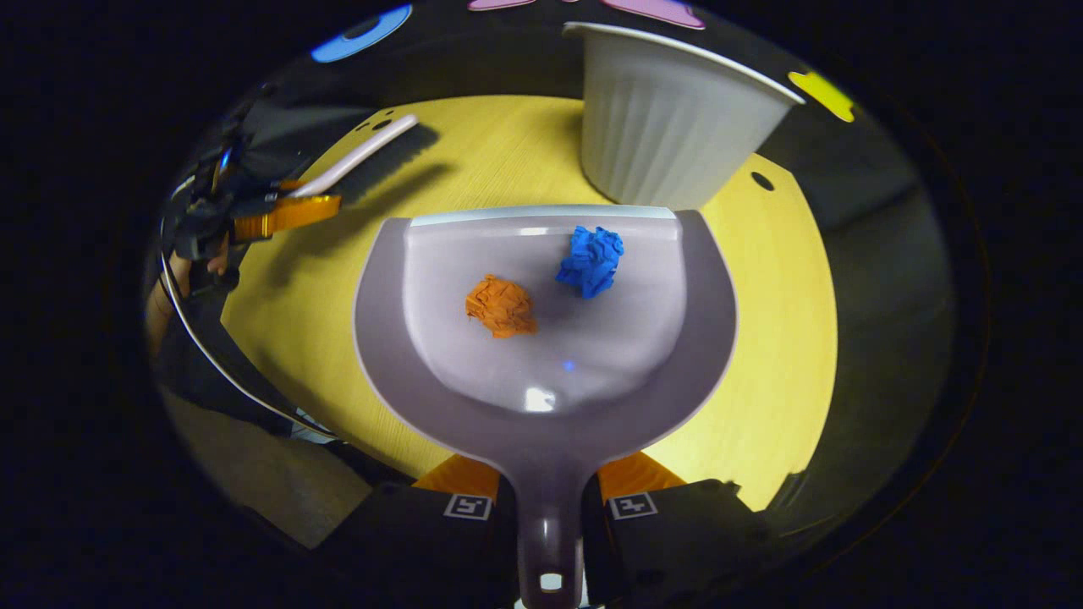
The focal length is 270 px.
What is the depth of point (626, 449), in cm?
9.6
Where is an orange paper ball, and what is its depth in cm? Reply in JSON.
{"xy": [501, 307], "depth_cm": 15.0}
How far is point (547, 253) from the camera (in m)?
0.16
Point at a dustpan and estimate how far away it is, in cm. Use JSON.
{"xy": [546, 338], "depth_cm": 14.9}
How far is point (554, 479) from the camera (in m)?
0.09
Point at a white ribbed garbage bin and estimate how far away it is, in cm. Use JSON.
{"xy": [668, 127], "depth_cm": 13.4}
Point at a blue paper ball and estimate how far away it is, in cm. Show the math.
Pixel: (590, 261)
Opposite edges: (569, 253), (616, 271)
Apparent span = √((616 − 569)² + (271 − 253)²) = 50 px
True span ≈ 3.0 cm
Distance = focal length × true span / apparent span = 270 × 3.0 / 50 = 16.2 cm
